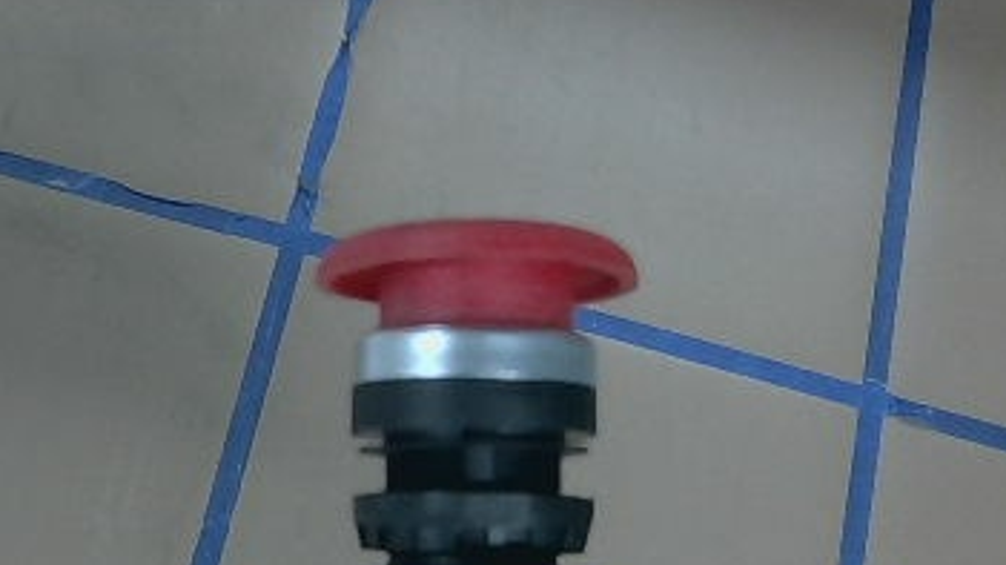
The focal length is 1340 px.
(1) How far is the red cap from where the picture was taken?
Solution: Approximately 15.4 cm
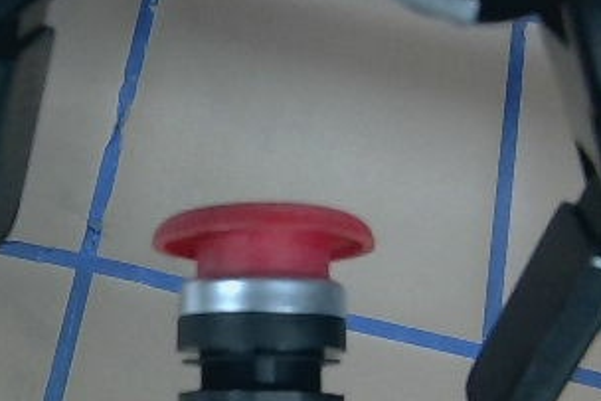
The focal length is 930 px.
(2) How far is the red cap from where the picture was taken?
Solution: Approximately 15.7 cm
